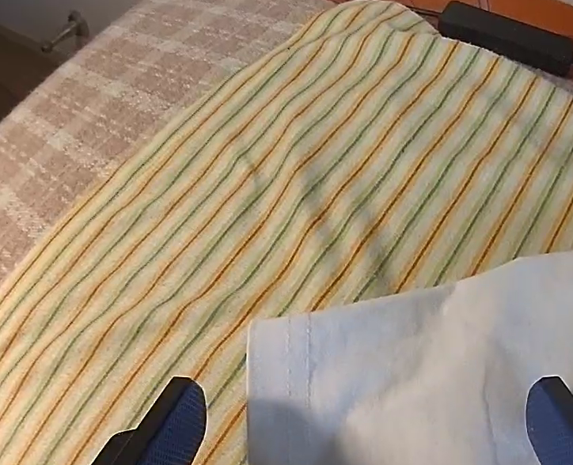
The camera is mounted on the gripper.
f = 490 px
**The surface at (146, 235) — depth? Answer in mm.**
170

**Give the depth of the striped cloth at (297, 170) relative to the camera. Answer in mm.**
175

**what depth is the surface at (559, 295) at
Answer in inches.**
5.0

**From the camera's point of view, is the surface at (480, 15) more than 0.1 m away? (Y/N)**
Y.

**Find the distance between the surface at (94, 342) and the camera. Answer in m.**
0.148

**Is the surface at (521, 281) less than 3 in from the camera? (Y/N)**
N.

